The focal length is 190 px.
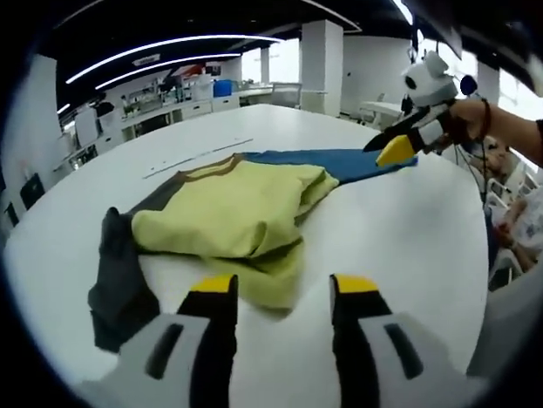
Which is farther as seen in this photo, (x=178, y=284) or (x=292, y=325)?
(x=178, y=284)

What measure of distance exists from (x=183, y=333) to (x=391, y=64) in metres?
5.170

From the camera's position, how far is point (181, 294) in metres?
0.142

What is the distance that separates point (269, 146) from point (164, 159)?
0.276m

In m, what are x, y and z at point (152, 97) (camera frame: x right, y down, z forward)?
(-3.433, -2.984, 3.766)

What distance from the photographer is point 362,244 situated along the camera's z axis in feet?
0.585

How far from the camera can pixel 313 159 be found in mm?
346

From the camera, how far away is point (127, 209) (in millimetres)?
251

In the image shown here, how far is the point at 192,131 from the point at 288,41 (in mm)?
5937

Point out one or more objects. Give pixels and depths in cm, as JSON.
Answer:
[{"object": "bare white round table", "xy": [412, 247], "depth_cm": 16.4}, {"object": "brownish collar", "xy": [224, 168], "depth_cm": 32.9}, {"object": "flat blue rectangular template sheet", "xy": [342, 162], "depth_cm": 33.4}]

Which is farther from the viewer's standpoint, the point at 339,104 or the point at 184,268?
the point at 339,104

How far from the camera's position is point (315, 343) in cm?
10.6

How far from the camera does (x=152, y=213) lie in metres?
0.183

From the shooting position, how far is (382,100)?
7.544 feet

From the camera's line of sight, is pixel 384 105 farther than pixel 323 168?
Yes

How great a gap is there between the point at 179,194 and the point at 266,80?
6722 mm

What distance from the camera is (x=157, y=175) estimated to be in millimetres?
342

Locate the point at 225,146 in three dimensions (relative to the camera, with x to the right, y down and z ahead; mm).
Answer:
(-117, -142, 435)
